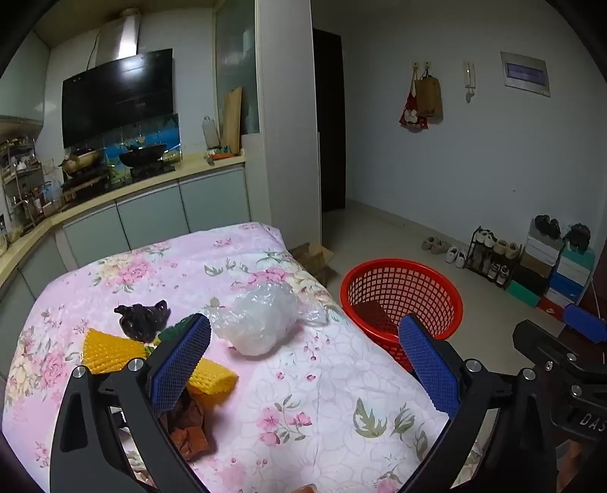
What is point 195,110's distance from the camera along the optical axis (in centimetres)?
136.7

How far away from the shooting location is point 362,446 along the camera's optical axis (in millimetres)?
146

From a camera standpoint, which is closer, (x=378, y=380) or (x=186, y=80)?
(x=378, y=380)

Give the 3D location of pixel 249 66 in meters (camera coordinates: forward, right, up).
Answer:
(0.874, -0.264, 0.922)

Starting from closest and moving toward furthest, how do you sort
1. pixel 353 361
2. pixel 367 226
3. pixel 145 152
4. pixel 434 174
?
pixel 353 361 < pixel 145 152 < pixel 434 174 < pixel 367 226

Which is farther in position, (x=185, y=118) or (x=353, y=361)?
(x=185, y=118)

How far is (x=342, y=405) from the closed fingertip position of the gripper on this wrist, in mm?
129

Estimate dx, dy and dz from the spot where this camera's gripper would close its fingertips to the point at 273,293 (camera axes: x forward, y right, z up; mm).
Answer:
(96, -29, -6)

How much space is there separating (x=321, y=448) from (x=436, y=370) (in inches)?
5.99

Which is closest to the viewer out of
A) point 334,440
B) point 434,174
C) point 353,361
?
point 334,440

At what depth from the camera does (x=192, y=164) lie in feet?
4.026

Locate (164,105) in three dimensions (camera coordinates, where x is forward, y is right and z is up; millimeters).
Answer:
(1137, -931, 986)

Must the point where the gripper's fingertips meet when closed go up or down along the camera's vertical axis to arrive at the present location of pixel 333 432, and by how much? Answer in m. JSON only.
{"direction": "down", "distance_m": 0.126}

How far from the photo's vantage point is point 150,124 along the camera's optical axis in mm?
1213

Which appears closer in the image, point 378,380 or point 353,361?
point 378,380

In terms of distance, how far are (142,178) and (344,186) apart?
2.075 m

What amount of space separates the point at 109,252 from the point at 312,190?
46.43 inches

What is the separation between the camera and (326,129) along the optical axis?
2125 mm

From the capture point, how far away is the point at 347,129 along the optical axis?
2240 mm

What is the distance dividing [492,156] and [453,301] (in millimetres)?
1623

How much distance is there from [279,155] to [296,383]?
1042 mm

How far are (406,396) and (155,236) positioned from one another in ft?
4.255

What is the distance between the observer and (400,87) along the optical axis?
1547mm

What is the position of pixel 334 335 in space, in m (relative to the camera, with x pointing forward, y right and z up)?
(0.261, 0.037, -0.097)

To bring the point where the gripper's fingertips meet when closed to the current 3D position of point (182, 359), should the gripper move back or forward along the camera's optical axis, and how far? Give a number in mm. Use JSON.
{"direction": "back", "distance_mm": 53}

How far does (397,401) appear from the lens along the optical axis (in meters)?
0.180

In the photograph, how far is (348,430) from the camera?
6.37 inches
